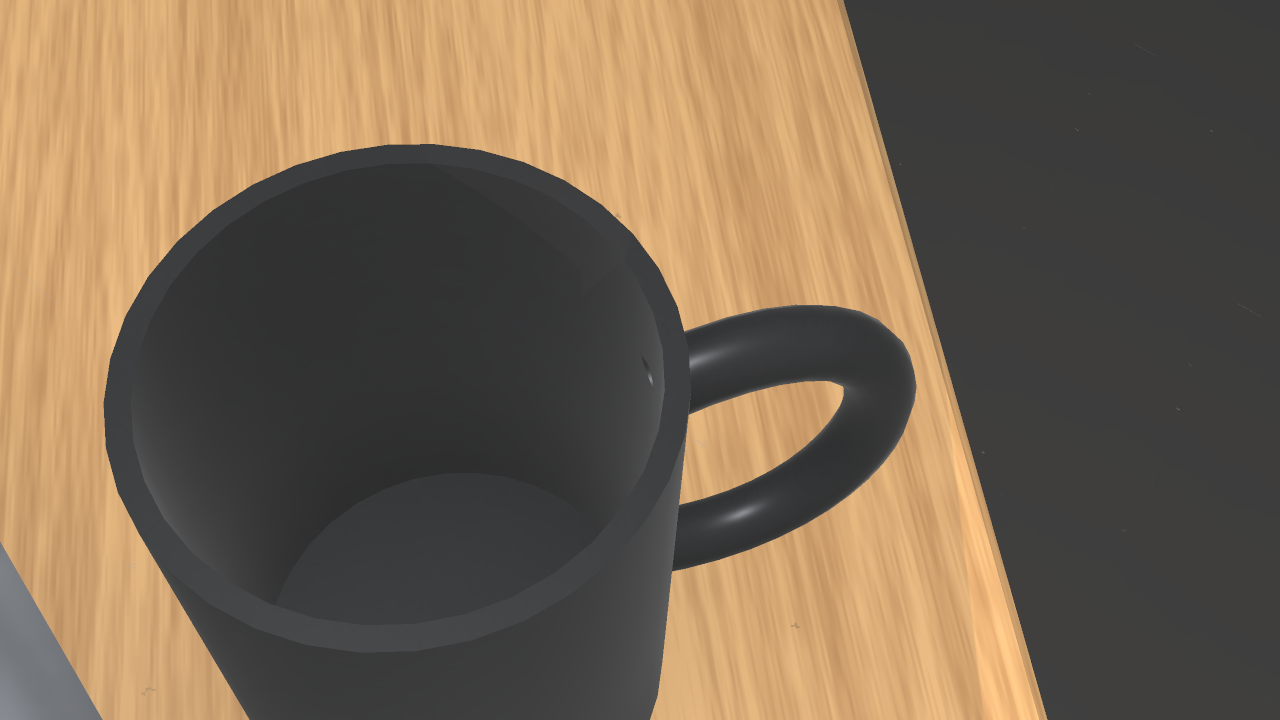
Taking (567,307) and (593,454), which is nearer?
(567,307)

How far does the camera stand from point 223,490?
0.22 metres

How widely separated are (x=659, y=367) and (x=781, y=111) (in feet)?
0.46

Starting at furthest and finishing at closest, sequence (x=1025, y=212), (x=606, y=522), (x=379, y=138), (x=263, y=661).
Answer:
(x=1025, y=212), (x=379, y=138), (x=606, y=522), (x=263, y=661)

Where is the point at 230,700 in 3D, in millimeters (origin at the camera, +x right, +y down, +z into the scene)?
(-65, 54, 255)

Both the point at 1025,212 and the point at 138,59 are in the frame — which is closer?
the point at 138,59

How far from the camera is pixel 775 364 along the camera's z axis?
19.9cm

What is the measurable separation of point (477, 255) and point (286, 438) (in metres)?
0.04

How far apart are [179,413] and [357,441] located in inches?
2.14

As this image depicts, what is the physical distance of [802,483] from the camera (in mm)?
240

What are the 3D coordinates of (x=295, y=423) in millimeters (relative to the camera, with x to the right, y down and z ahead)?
(-51, 9, 236)

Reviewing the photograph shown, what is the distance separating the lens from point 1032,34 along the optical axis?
123.3 cm

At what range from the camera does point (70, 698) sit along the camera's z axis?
0.727 ft

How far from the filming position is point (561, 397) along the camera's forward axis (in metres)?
0.24

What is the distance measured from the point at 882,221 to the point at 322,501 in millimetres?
118

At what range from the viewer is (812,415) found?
0.28 meters

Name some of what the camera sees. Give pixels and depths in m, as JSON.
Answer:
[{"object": "mug", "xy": [452, 439], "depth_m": 0.261}]

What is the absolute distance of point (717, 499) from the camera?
0.25 m
